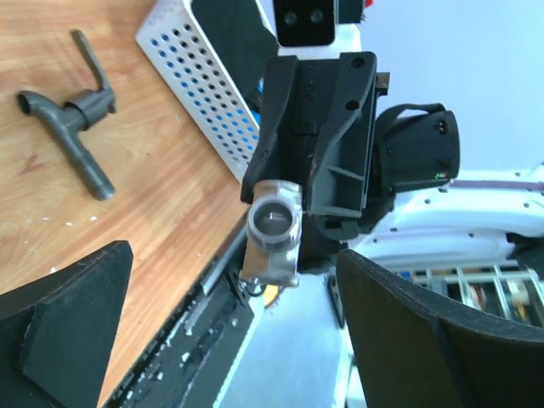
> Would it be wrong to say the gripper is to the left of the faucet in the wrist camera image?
yes
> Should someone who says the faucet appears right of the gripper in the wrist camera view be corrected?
yes
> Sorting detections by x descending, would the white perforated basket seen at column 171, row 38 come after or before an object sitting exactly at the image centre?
after
